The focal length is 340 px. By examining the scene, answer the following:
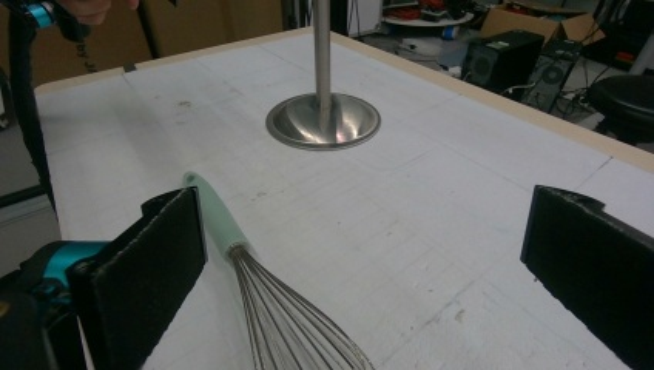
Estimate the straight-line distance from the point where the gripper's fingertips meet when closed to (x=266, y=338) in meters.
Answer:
0.148

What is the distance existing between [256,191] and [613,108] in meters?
1.126

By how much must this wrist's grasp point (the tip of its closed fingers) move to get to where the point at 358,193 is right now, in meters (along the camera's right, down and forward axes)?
(0.022, 0.002, 0.212)

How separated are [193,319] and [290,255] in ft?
0.270

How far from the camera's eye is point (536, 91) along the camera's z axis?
155.9 centimetres

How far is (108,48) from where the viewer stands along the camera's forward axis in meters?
1.688

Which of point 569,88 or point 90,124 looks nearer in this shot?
point 90,124

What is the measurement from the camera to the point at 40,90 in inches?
20.42

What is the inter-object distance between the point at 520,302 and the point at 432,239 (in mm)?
76

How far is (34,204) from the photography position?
3.934 feet

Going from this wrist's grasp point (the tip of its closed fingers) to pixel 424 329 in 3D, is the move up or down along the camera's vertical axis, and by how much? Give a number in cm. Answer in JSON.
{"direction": "down", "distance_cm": 8.9}

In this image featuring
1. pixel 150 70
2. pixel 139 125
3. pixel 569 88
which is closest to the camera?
pixel 139 125

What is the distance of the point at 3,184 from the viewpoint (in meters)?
1.294

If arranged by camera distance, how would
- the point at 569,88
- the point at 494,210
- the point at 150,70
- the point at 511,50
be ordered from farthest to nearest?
the point at 569,88 > the point at 511,50 > the point at 150,70 > the point at 494,210

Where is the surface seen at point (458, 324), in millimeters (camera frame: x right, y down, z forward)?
(88, 93, 222)

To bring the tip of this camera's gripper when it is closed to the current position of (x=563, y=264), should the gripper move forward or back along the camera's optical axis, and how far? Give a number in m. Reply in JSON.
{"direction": "back", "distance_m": 0.034}

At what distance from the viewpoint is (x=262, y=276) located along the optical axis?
243 millimetres

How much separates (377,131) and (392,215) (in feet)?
0.466

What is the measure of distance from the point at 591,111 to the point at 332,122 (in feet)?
5.884

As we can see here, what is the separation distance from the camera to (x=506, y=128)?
415mm

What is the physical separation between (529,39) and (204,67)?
1636 mm

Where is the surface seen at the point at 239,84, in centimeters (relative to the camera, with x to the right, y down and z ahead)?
(-13.6, -15.7, 52.4)

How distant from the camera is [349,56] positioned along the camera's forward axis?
2.028 ft

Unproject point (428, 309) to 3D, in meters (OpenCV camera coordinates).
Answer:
(0.070, 0.086, 0.232)

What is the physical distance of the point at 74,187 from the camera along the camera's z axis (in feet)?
1.099

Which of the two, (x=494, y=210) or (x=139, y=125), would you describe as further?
(x=139, y=125)

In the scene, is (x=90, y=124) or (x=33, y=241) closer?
(x=90, y=124)
